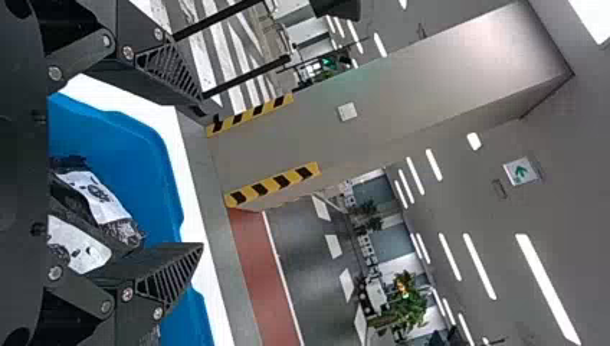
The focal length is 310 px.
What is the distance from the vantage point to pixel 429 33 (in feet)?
13.81

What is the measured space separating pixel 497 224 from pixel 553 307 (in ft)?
3.89

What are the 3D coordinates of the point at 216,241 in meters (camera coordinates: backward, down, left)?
(-2.170, 0.485, 0.649)

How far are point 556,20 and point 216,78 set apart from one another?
3.04 meters

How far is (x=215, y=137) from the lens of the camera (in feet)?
8.68

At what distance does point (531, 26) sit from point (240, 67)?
3.73m

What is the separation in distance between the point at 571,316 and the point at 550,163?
6.301ft

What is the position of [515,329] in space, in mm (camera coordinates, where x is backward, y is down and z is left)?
(-5228, 2663, -3478)

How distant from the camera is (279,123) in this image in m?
2.54

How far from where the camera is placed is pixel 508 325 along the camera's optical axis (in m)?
5.51

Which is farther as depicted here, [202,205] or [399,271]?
[399,271]

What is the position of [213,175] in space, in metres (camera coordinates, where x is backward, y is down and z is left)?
(-2.501, 0.028, 0.770)

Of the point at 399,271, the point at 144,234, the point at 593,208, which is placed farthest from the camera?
the point at 399,271

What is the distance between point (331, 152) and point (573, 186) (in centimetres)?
204.0

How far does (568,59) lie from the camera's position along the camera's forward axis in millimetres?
2116

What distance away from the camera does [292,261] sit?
12.573 ft

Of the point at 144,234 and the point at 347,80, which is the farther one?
the point at 347,80

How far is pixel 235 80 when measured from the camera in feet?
8.57

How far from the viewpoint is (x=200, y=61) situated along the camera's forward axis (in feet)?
10.47

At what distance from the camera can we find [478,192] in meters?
4.60

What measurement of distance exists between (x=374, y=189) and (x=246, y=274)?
25.054 ft

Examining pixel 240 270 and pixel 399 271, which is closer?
pixel 240 270

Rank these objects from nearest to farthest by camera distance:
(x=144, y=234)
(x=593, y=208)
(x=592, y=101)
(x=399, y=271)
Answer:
(x=144, y=234) → (x=592, y=101) → (x=593, y=208) → (x=399, y=271)
